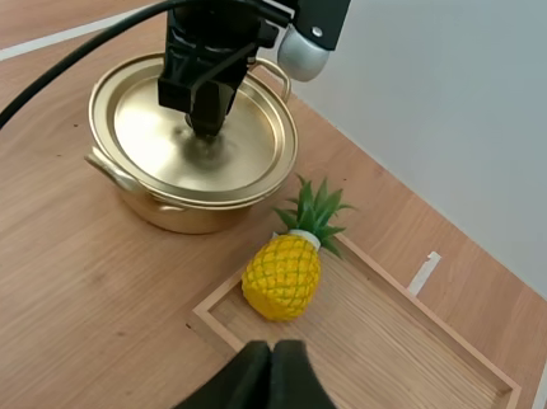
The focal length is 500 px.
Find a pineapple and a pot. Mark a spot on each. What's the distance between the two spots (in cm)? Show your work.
Pineapple: at (281, 277), depth: about 37.0 cm
Pot: at (188, 183), depth: about 38.0 cm
Difference across the image: about 10.2 cm
Depth difference = 38.0 - 37.0 = 1.0 cm
Distance = sqrt(difference across the image^2 + depth difference^2) = sqrt(10.2^2 + 1.0^2) = 10.2 cm
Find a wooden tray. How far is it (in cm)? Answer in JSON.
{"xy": [425, 398], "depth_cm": 42.4}
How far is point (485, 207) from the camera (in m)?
0.547
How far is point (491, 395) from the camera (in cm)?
45.3
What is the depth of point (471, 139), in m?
0.513
